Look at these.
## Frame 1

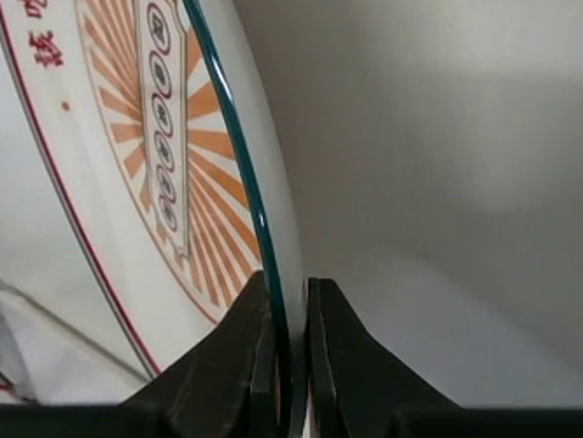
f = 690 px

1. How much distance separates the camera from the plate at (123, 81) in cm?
19.8 cm.
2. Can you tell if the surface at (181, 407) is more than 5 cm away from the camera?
Yes.
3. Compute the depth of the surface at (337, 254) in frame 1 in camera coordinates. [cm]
17.7 cm.
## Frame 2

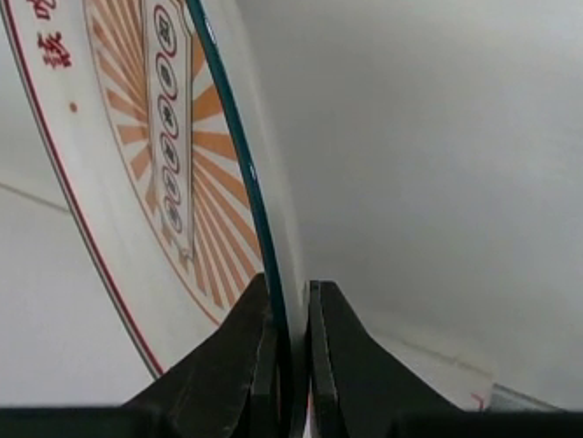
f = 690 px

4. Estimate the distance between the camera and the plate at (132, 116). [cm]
20.9 cm.
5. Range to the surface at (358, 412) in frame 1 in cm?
7.7 cm.
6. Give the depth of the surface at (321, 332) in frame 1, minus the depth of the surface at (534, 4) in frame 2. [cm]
-15.6 cm.
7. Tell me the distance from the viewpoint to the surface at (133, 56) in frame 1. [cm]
18.2 cm.
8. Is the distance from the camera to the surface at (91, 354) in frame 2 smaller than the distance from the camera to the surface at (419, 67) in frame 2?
No.
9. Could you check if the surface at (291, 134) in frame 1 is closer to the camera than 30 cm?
Yes.
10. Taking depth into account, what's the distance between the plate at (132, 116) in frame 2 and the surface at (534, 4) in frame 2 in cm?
16.3 cm.
